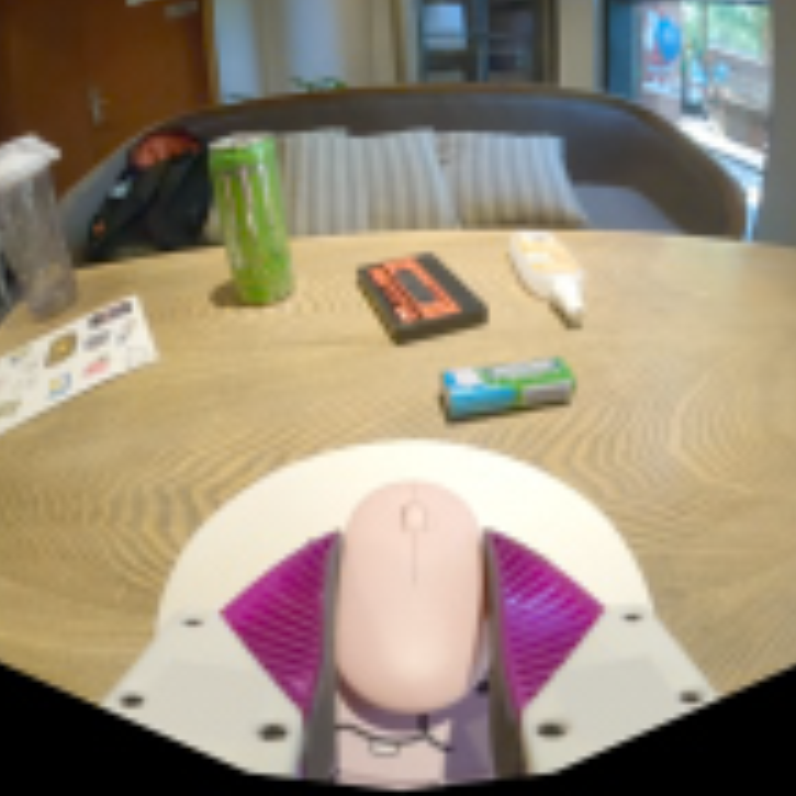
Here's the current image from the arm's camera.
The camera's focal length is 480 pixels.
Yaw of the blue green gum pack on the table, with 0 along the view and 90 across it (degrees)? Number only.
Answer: 84
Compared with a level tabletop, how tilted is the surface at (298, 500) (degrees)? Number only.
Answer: 1
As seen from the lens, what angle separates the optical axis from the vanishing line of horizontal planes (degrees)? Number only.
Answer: 42
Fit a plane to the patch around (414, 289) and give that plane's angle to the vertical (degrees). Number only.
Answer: 90
